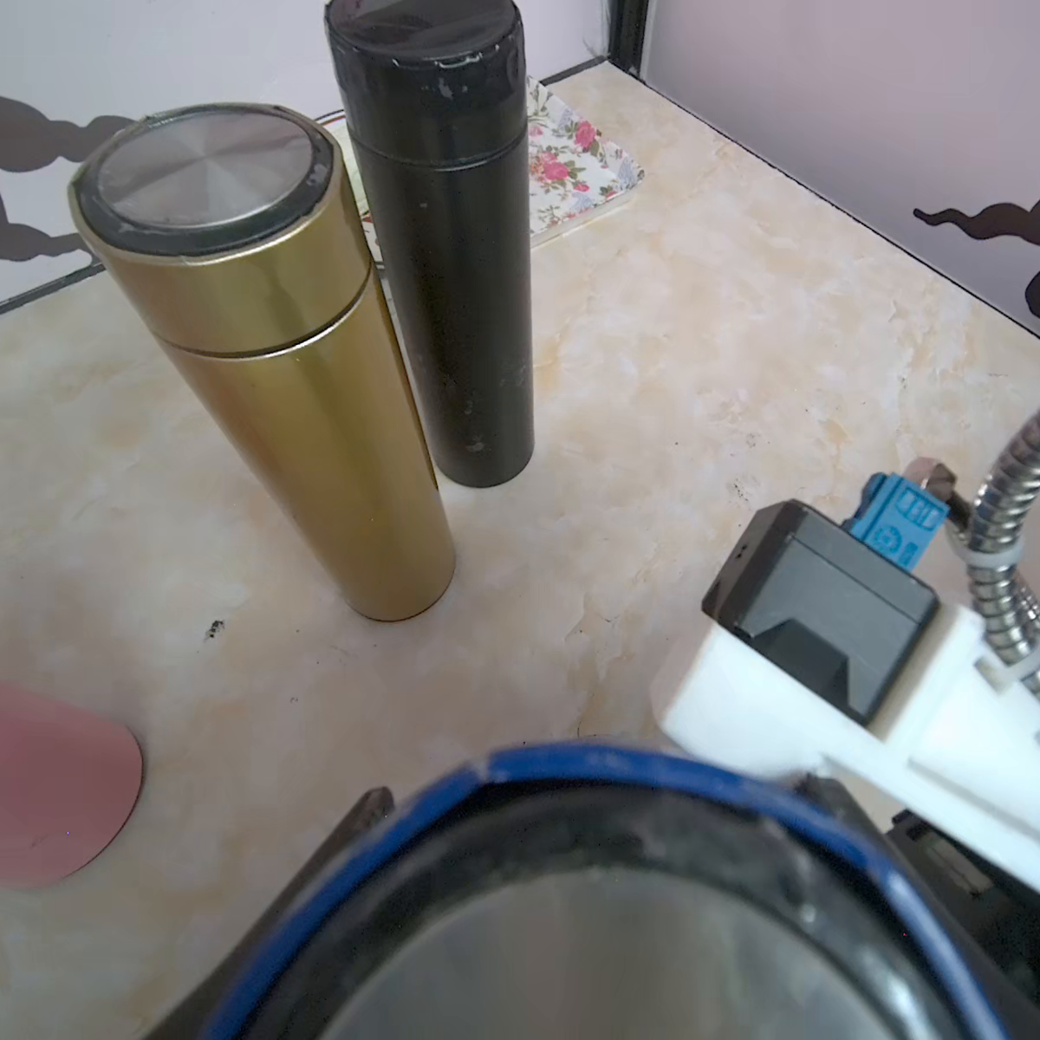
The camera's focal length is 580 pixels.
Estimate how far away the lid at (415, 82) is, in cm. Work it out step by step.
Actual size ≈ 5.8 cm
Edge pixels: (339, 82), (524, 82)
Size in pixels = 524 - 339 = 185 px
Distance from the camera = focal length * actual size / size in pixels = 580 * 5.8 / 185 = 18.2 cm
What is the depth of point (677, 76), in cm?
66.3
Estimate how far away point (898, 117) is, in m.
0.528
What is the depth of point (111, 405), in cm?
36.8
